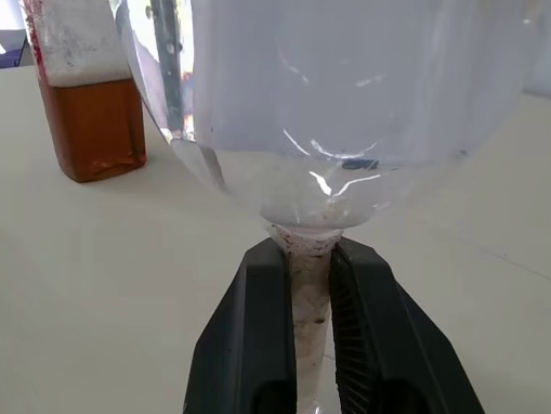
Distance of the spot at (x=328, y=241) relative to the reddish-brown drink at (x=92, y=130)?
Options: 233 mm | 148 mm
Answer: 233 mm
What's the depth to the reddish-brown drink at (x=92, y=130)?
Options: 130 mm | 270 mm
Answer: 270 mm
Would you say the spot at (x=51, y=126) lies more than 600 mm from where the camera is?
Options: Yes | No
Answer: No
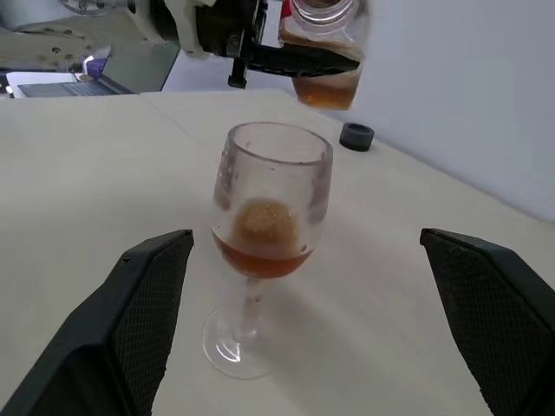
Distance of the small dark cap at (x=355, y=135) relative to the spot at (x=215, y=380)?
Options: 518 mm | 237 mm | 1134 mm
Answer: 518 mm
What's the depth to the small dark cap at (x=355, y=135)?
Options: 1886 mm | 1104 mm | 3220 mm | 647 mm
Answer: 647 mm
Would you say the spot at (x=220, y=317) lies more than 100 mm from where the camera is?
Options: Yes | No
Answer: Yes
